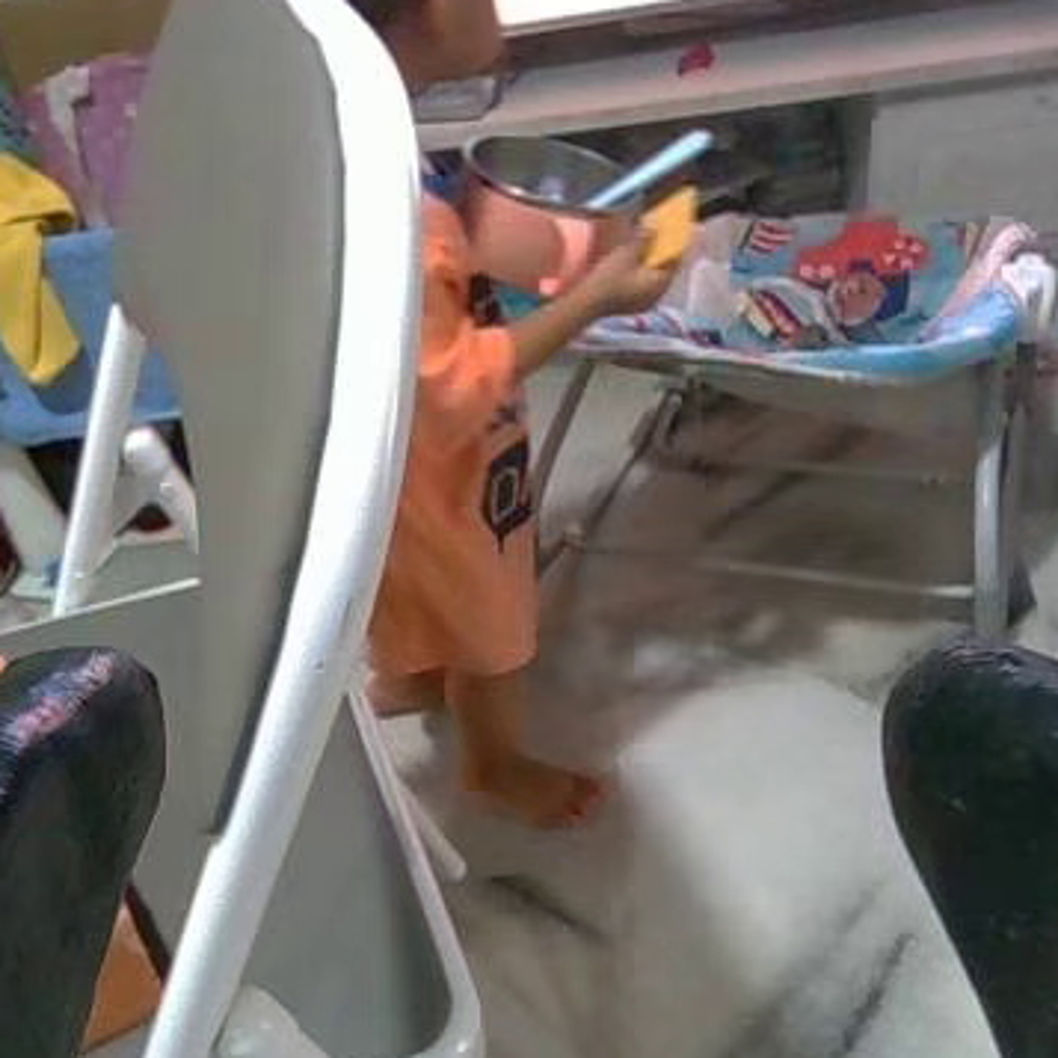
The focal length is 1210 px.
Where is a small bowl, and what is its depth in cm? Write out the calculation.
Position in the image: (540, 241)
Endpoints: (466, 216), (635, 216)
Size in the image = 635 − 466 = 169 px
Actual size ≈ 11.4 cm
Distance from the camera = focal length × actual size ÷ size in the image = 1210 × 11.4 ÷ 169 = 81.6 cm
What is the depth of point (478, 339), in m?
0.781
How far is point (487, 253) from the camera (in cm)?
82.4
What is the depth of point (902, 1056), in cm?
86.1
